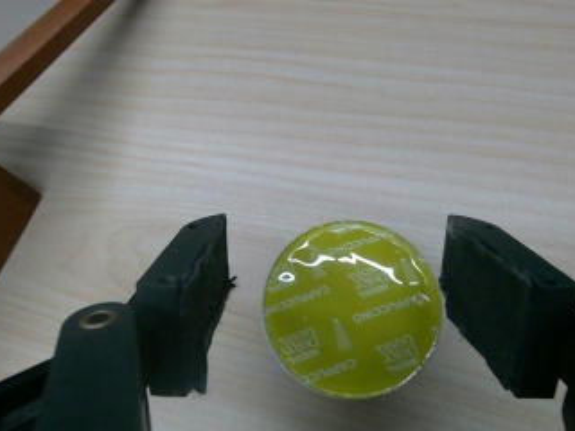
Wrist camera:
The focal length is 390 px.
How wide is the capsule at (353, 311), for grasping purposes? Tell me briefly.
The breadth of the capsule at (353, 311) is about 42 mm.
